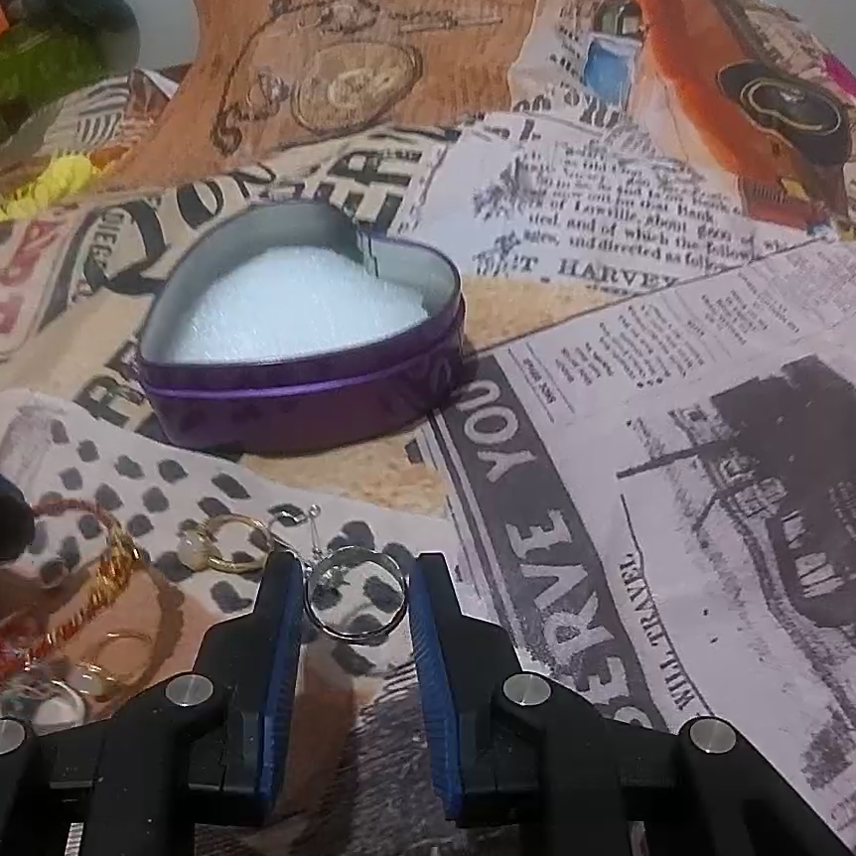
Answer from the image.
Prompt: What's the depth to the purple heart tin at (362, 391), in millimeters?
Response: about 172 millimeters

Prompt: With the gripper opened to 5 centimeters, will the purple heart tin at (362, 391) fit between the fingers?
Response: no

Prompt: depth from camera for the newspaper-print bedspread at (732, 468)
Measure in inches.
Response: about 5.8 inches

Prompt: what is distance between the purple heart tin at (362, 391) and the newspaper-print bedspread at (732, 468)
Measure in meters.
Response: about 0.108 meters

